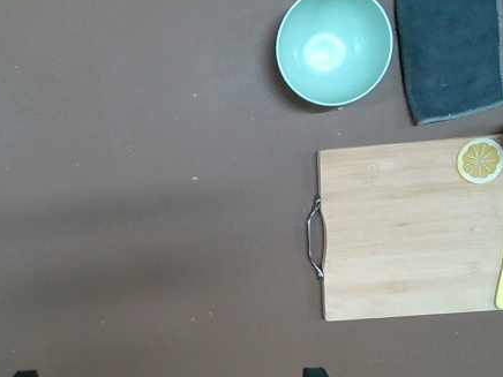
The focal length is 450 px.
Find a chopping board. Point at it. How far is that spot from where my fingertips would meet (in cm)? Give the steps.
Where the fingertips would meet: at (172, 376), depth ~ 16.4 cm
Chopping board: at (415, 234), depth ~ 59.2 cm
Ahead = object depth - fingertip depth = 59.2 - 16.4 = 42.8 cm
Right of the fingertips ~ 29.5 cm
Down from the fingertips ~ -3.2 cm
Distance = sqrt(ahead**2 + right**2 + down**2) = sqrt(42.8**2 + 29.5**2 + (-3.2)**2) = 52.1 cm
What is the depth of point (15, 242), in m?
0.623
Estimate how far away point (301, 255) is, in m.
0.611
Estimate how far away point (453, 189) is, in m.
0.578
